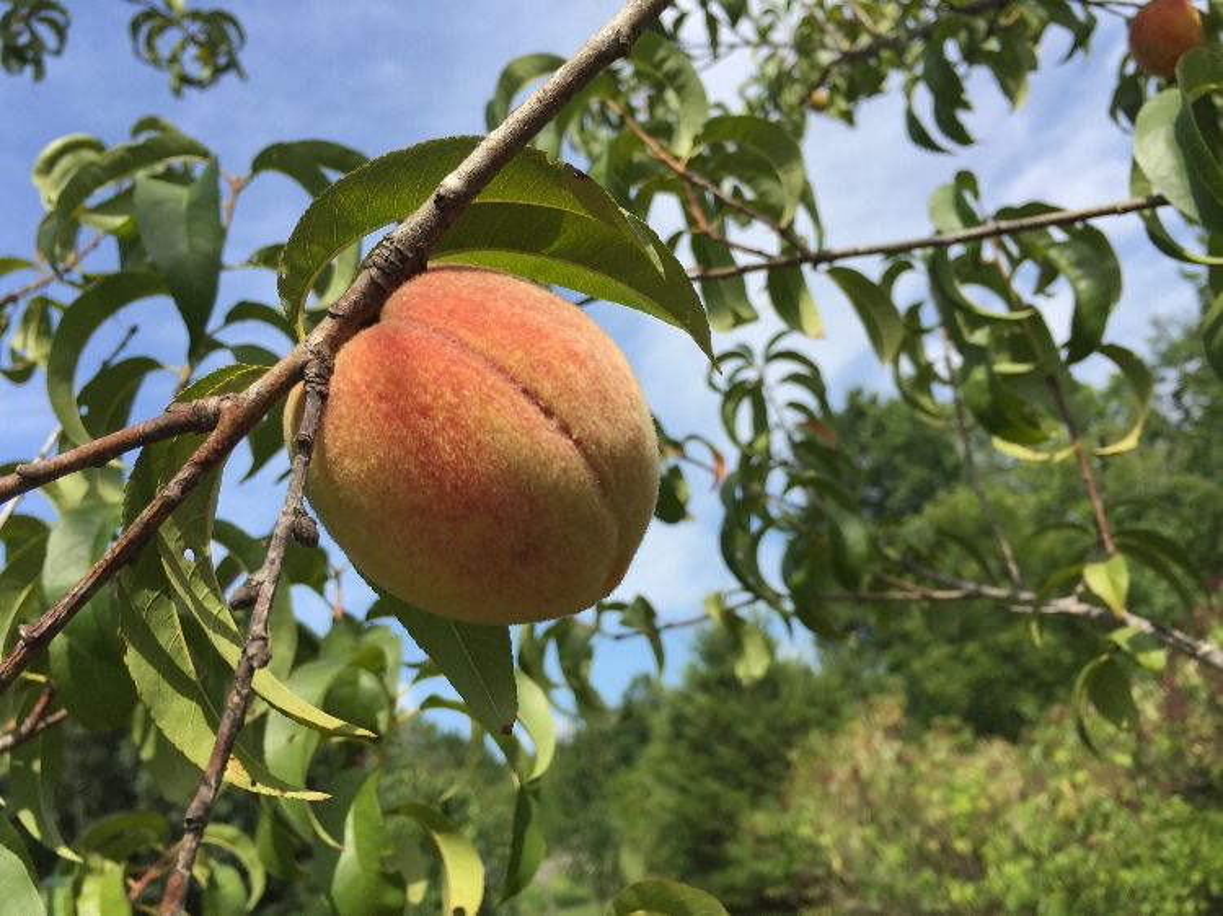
Find the distance between the ripe peach seen at <485, 452> and the camera. I need it in m. 0.276
Let's figure out how wide the ripe peach seen at <485, 452> is. I need it in m. 0.070
How far into the scene is the tree twig seen at <250, 644>, counting from the camera? I need it in m. 0.230
